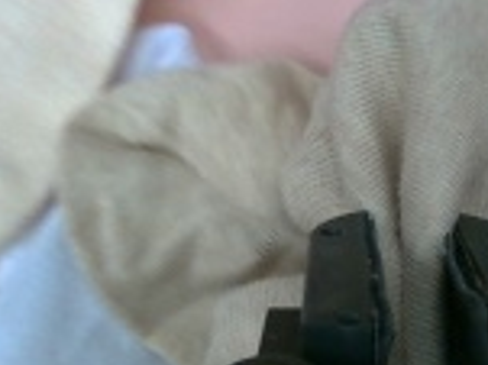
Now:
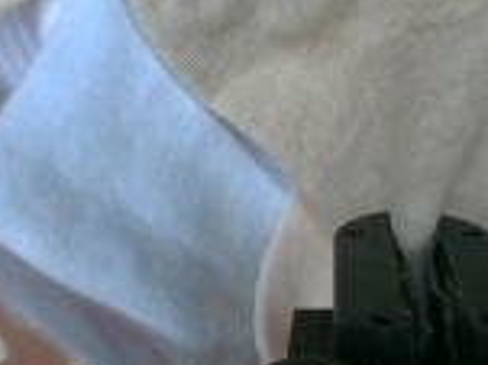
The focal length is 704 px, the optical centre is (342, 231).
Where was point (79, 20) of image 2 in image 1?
[26, 278]
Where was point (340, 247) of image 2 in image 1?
on the gripper
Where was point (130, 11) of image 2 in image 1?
[74, 266]
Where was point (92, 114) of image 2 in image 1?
[32, 356]
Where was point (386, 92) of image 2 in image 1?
hidden
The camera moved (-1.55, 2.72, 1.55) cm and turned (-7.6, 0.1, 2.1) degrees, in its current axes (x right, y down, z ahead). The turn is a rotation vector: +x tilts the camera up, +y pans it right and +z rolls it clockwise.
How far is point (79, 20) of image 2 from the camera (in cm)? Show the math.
Same point in image 1: (26, 278)
Lens distortion: small
Corrected for the turn = (26, 278) rotated by (7.6, -0.1, -2.1) degrees = (25, 196)
Parallax in y = 196 - 20 = 176 px
Pixels from centre = 196 - 231 = -35 px
Depth = (focal length · move down - pixels from centre · move ahead) / parallax = (704 · 2.72 - (-35) · 1.55) / 176 = (1914.88 - (-54.25)) / 176 = 1969.13 / 176 = 11.2 cm
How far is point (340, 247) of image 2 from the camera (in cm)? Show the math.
Same point in image 1: it moves with the camera, so can't triangulate
Depth by eye ≈ 9.8 cm
